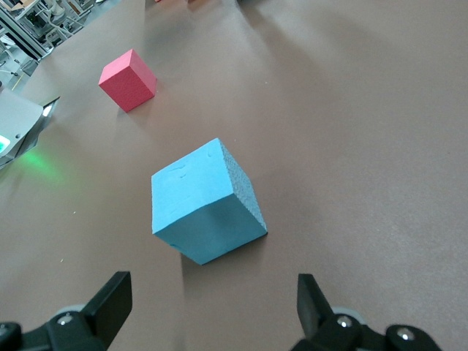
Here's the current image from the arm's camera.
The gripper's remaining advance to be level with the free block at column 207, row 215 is 2.9 cm.
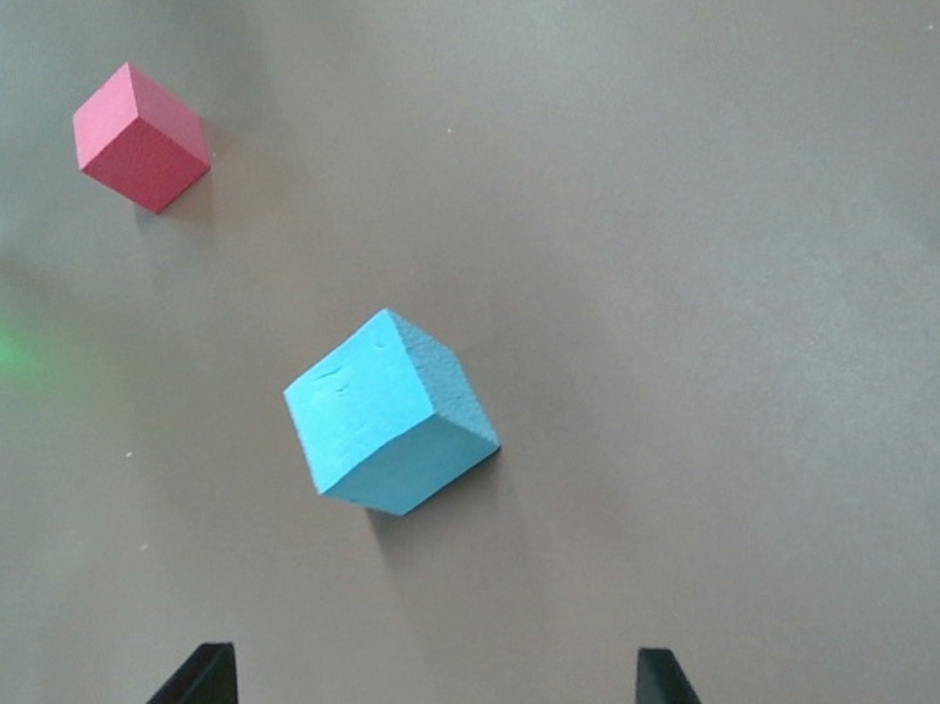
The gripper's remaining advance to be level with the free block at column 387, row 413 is 12.2 cm.
